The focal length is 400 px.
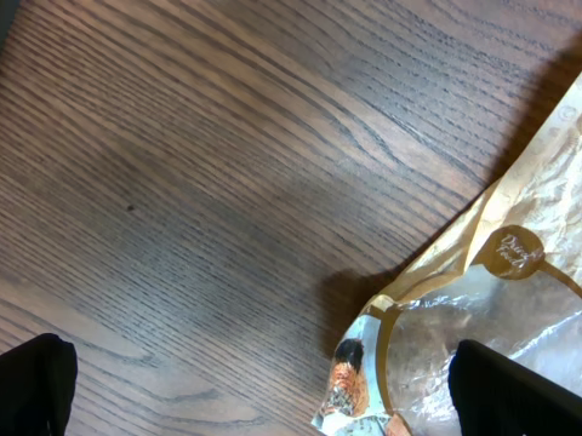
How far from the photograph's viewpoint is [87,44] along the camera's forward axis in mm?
169

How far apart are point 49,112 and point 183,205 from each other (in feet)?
0.250

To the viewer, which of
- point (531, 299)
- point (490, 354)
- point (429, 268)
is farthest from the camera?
point (429, 268)

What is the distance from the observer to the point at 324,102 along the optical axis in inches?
6.99

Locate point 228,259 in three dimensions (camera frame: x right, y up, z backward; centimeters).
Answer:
(-3.1, -2.1, -19.3)

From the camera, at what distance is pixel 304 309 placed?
20.0cm

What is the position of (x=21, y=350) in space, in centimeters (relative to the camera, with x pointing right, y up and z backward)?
(-5.6, -2.7, -7.6)

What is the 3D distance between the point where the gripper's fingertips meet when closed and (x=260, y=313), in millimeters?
107

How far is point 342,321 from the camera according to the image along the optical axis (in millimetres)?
202

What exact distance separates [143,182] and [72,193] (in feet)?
0.121

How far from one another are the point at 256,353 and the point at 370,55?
0.506 feet

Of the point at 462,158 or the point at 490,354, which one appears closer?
the point at 490,354

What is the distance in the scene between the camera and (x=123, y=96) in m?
0.175

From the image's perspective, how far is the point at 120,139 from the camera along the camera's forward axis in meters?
0.179

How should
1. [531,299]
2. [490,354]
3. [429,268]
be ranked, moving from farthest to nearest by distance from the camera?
[429,268] > [531,299] > [490,354]

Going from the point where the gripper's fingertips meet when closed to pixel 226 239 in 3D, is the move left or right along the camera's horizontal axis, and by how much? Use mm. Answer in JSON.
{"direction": "left", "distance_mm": 23}

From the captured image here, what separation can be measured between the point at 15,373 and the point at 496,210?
0.183 meters

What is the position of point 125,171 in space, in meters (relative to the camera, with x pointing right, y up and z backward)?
(-0.079, 0.022, -0.182)

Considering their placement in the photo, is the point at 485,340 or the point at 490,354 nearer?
the point at 490,354

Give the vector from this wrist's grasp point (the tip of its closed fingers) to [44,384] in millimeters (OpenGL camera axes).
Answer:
(-46, -3, 12)

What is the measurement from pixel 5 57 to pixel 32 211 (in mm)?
72

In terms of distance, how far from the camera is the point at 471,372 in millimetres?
90

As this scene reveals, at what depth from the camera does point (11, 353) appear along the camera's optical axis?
0.075 metres

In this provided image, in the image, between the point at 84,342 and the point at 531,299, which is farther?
the point at 84,342

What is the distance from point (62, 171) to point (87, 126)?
0.026 m

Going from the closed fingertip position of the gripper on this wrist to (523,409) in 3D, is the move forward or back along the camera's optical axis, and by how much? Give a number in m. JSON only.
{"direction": "back", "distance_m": 0.020}

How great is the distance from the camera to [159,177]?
183 millimetres
